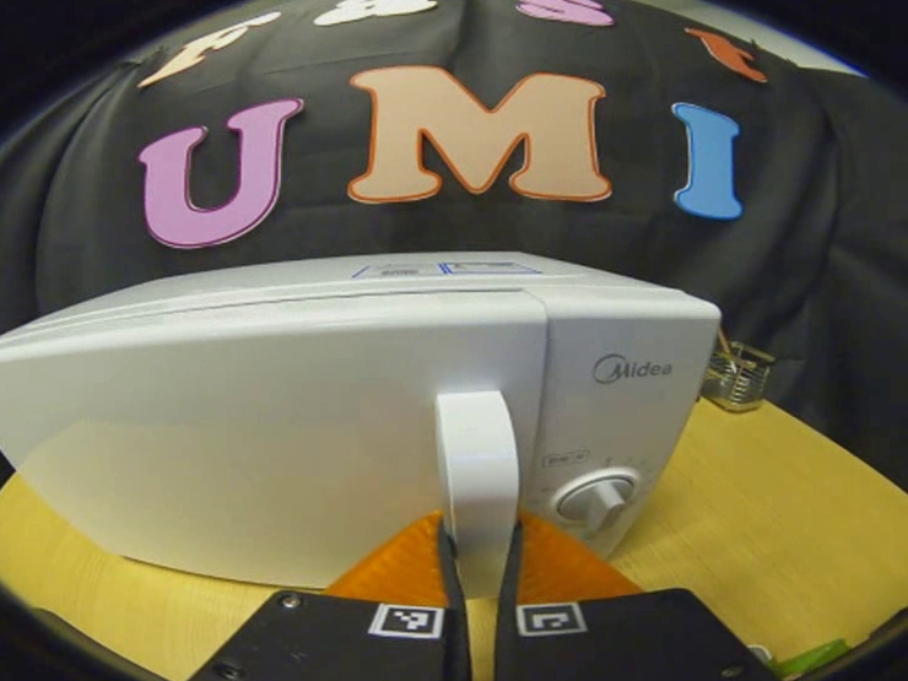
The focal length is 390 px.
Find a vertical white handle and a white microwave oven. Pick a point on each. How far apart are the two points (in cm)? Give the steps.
Vertical white handle: pixel (477, 466), depth ≈ 11.6 cm
White microwave oven: pixel (281, 417), depth ≈ 13.1 cm
Difference in the image plane ≈ 7.4 cm
Depth difference = 13.1 - 11.6 = 1.5 cm
Distance = √(difference in the image plane² + depth difference²) = √(7.4² + 1.5²) = 7.6 cm
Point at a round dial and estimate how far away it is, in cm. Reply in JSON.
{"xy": [598, 497], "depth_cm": 16.6}
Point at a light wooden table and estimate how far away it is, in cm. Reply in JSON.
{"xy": [798, 503], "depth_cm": 29.5}
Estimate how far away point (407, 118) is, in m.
0.406
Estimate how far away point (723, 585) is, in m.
0.221
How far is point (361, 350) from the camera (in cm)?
12.3
